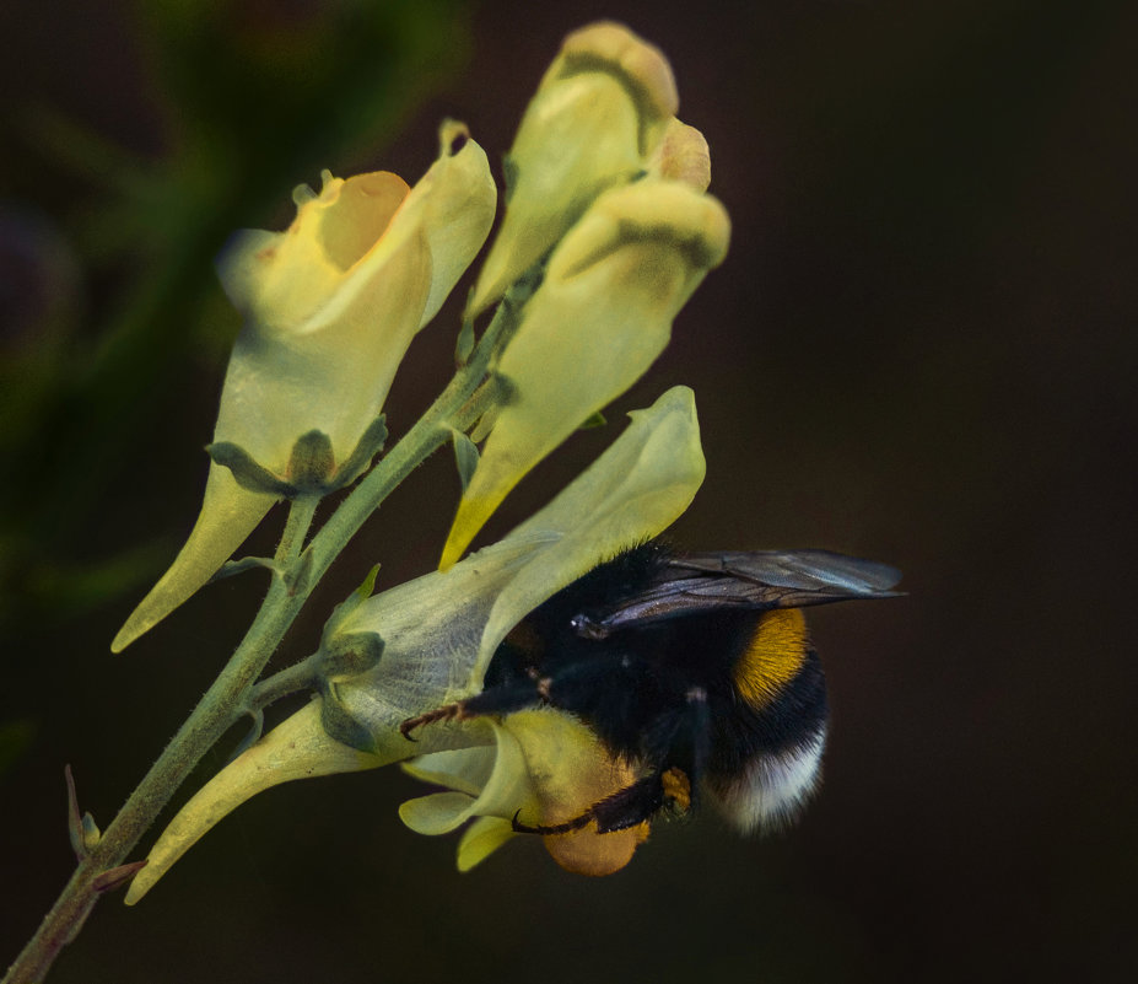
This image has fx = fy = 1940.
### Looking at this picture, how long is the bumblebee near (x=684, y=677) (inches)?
0.8 inches

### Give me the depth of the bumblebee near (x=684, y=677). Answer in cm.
8.2 centimeters

